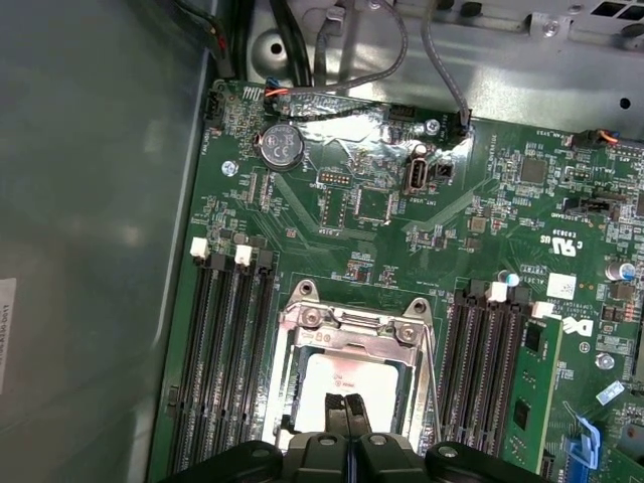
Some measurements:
[request] Which lies at a shorter distance from the camera: the cpu cover @ (352, 337) or the surface at (70, 51)?
[reply] The surface at (70, 51)
[request] Which object, the surface at (78, 390) or the surface at (404, 239), has more distance to the camera?
[reply] The surface at (404, 239)
[request] The round coin battery @ (283, 146) — depth?
[reply] About 19.0 cm
[request] Order the surface at (394, 125) and the surface at (338, 449) by distance to the camera: which is closest?
[reply] The surface at (338, 449)
[request] Tell me the distance between the cpu cover @ (352, 337) and the round coin battery @ (283, 146).
[reply] About 9.6 cm
